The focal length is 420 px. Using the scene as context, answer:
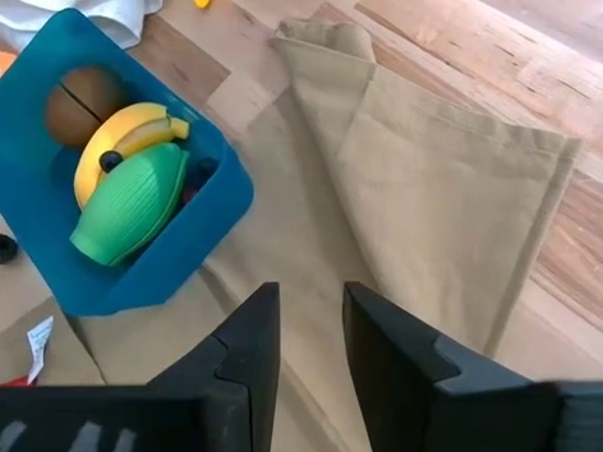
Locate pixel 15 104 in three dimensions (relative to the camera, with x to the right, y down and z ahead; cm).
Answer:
(-20.5, -8.7, 28.2)

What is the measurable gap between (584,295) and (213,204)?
0.664 ft

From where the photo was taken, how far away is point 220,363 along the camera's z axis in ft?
0.21

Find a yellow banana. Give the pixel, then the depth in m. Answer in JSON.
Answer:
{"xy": [120, 135], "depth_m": 0.274}

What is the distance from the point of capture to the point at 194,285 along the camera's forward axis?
0.27 m

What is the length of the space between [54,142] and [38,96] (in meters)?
0.04

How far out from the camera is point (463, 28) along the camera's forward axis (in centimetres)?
27.2

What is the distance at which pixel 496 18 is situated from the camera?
0.27 metres

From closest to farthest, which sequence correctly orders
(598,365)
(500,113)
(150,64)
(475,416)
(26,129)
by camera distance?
(475,416) → (598,365) → (500,113) → (26,129) → (150,64)

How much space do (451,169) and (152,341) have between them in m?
0.22

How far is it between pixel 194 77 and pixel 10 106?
0.435 feet

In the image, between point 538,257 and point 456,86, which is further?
point 456,86

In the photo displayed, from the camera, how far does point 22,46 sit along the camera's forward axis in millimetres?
333

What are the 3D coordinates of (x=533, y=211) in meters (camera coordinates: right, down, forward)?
(0.128, -0.008, 0.236)

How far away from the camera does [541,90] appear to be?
25.2 centimetres

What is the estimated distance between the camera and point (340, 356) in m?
0.24

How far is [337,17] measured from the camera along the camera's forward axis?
294mm

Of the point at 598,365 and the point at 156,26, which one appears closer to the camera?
the point at 598,365
